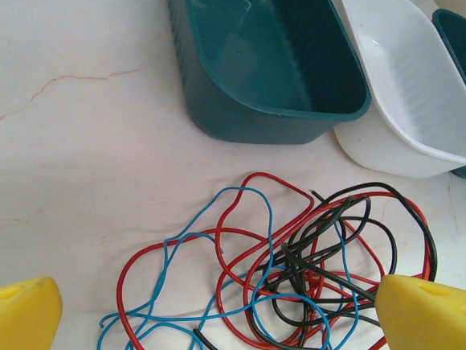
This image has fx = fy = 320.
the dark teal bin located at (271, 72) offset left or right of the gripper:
2.3 inches right.
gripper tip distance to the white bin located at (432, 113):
16.0 inches.
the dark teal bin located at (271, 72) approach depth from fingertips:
11.0 inches.
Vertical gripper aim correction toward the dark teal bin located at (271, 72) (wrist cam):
Up.
